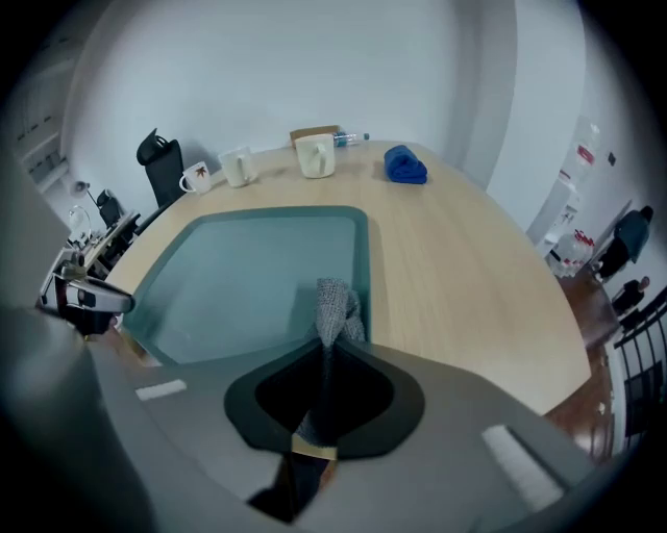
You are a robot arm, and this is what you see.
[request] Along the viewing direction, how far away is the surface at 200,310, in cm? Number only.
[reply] 14.2
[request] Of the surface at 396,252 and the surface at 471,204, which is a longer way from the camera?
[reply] surface at 471,204
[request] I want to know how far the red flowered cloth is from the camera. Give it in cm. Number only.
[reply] no red flowered cloth visible
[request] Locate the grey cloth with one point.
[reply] 336,307
